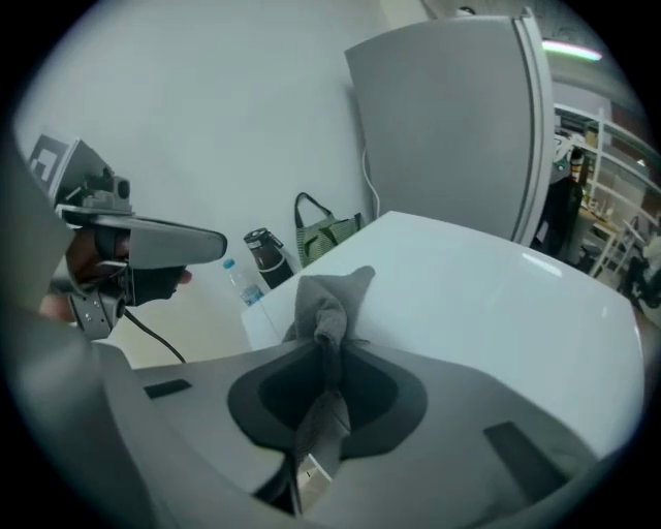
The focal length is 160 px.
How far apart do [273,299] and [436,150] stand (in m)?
0.540

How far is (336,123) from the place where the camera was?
491 mm

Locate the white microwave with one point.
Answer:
(497, 300)

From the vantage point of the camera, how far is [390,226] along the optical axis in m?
0.249

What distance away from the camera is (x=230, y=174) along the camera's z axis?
1.210 feet

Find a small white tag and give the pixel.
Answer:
[310,474]

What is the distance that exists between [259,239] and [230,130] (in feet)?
1.090

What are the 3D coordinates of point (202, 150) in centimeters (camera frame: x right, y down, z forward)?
(-34.6, -30.0, 29.5)

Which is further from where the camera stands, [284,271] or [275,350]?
[284,271]

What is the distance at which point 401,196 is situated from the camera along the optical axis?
1.665 ft

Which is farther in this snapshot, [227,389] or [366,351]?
[366,351]

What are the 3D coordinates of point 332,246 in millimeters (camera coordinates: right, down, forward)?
(3, -46, 475)

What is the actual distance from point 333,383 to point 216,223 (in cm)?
48.7

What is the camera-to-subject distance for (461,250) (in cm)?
17.3

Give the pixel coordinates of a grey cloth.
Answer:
(328, 293)

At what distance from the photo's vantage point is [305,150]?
472 millimetres

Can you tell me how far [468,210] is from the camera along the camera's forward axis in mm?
362

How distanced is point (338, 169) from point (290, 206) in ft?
0.827

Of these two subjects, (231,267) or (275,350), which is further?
(231,267)

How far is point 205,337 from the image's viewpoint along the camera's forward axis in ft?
1.394
